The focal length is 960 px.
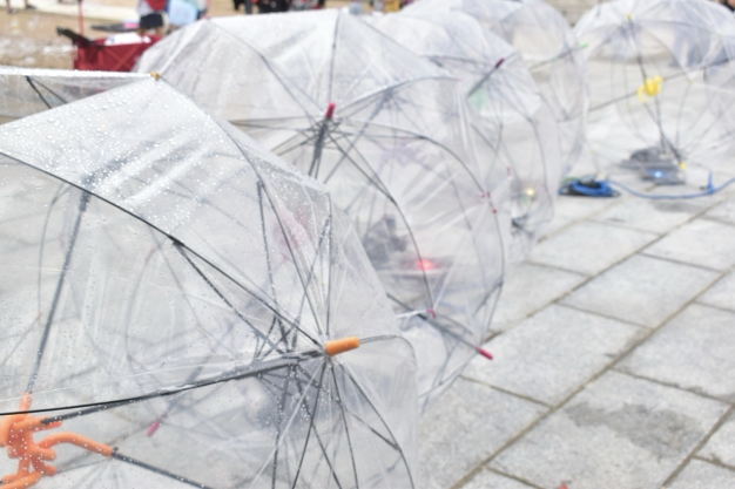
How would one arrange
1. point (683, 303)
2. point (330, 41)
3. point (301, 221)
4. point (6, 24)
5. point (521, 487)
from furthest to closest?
1. point (6, 24)
2. point (683, 303)
3. point (330, 41)
4. point (521, 487)
5. point (301, 221)

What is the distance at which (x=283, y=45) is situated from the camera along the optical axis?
5562 mm

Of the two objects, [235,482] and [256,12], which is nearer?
[235,482]

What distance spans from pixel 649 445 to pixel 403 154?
1.99 meters

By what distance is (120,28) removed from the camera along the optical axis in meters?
12.4

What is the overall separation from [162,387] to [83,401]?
0.70ft

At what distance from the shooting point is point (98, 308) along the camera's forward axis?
99.9 inches

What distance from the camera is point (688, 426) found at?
5.12 metres

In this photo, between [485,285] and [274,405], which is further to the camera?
[485,285]

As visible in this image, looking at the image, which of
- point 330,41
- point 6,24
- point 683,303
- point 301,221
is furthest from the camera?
point 6,24

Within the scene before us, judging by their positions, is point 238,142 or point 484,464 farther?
point 484,464

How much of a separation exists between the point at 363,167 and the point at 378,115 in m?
0.35

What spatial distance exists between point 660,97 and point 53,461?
8475 millimetres

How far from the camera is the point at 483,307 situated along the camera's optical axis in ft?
17.8

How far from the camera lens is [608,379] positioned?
564 cm

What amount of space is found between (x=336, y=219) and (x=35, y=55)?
34.6 feet

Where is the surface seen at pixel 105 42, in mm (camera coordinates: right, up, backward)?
(-2470, 1901, -9031)

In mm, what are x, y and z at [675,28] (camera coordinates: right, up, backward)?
(3057, 2143, -9516)

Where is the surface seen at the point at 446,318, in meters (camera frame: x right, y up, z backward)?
(0.43, -0.40, -5.15)

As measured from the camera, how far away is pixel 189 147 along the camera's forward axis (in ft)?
10.2

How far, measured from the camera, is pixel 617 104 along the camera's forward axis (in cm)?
1013

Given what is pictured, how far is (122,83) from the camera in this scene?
12.0 ft

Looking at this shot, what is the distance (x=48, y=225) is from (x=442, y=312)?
2872mm
